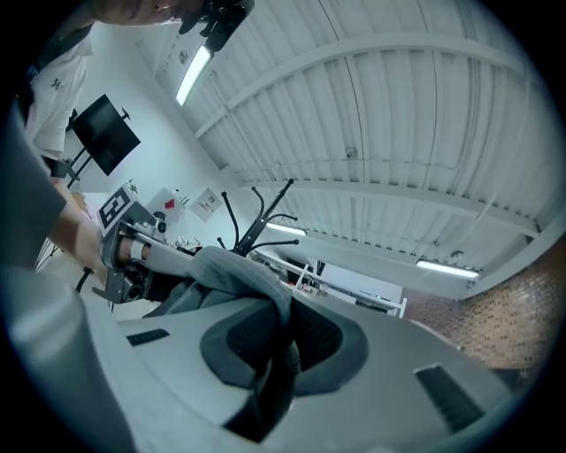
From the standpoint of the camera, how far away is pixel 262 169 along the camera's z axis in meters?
2.382

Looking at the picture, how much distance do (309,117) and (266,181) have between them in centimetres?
157.2

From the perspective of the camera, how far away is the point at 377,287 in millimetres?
3508

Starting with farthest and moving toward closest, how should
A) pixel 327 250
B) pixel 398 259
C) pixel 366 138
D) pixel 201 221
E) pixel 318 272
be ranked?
1. pixel 318 272
2. pixel 327 250
3. pixel 201 221
4. pixel 398 259
5. pixel 366 138

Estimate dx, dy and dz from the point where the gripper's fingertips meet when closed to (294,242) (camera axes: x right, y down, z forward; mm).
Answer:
(46, 18, 363)

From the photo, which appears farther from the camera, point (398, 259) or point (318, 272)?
point (318, 272)

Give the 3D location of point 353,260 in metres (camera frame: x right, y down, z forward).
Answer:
(1.650, 0.895, 2.904)

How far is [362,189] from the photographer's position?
4.958ft

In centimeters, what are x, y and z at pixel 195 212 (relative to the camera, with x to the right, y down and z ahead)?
(-184.0, -21.3, 249.3)

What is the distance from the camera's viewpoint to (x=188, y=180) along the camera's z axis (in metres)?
2.366

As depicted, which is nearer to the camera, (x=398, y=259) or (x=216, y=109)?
(x=216, y=109)

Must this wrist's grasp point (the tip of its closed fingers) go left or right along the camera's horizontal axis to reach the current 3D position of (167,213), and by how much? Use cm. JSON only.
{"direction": "left", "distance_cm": 187.2}

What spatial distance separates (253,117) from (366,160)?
1.608 meters

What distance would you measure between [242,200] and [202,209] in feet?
3.491

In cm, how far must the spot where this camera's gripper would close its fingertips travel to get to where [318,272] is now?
565.7

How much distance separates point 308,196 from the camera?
239.6cm

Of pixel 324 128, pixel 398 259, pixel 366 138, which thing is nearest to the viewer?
pixel 366 138

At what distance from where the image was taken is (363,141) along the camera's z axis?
3.797 ft

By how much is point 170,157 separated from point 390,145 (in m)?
3.485

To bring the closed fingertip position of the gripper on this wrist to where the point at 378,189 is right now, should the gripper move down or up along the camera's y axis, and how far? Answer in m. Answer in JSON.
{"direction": "up", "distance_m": 0.454}

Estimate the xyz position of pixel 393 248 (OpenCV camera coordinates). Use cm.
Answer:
(211.5, 48.5, 211.6)

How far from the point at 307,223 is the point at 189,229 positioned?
2.619m

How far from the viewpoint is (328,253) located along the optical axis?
330.0cm

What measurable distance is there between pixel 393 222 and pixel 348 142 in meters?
1.388

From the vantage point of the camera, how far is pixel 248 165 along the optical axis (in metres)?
2.538

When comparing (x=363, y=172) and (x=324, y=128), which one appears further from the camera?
(x=363, y=172)

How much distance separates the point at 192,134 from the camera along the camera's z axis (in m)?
2.203
